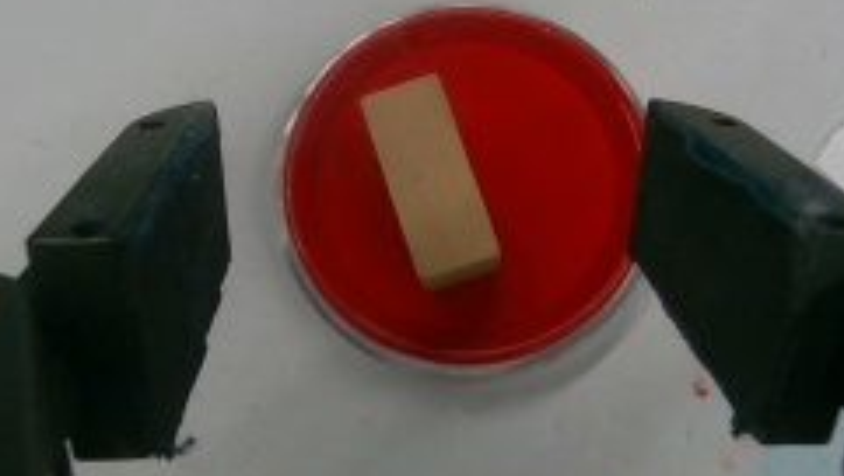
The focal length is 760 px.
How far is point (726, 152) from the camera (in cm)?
9.0
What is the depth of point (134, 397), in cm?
7.9
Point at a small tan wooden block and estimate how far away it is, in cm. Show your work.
Location: (432, 183)
Opposite edges: (396, 84), (465, 279)
Apparent size = sqrt((465 - 396)^2 + (279 - 84)^2) = 207 px
Physical size: about 3.7 cm
Depth = focal length * physical size / apparent size = 760 * 3.7 / 207 = 13.6 cm
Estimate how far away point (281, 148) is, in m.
0.16
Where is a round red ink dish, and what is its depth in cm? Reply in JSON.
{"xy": [544, 138], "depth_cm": 15.8}
